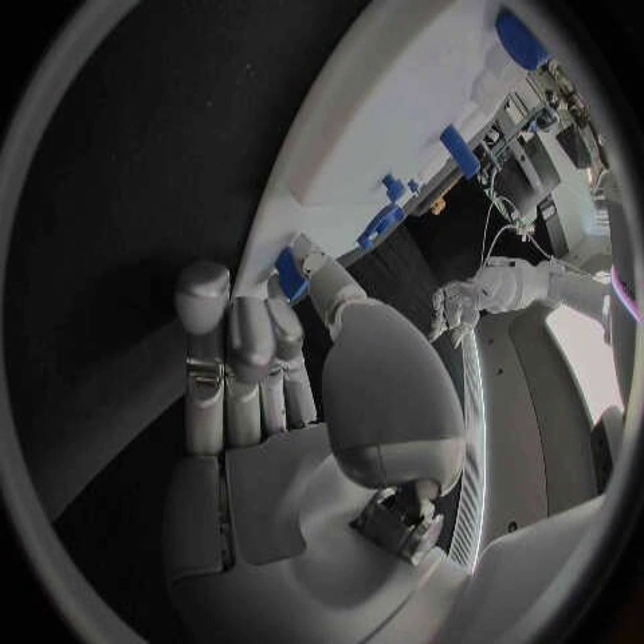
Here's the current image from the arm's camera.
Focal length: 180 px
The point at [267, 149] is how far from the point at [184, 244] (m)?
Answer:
~0.051 m
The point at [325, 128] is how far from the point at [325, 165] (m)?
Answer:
~0.012 m
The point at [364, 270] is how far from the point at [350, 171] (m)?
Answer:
~1.501 m
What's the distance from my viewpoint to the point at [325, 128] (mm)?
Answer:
~52 mm
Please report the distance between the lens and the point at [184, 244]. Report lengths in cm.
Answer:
~6.8 cm
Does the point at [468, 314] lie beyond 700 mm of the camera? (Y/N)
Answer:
N
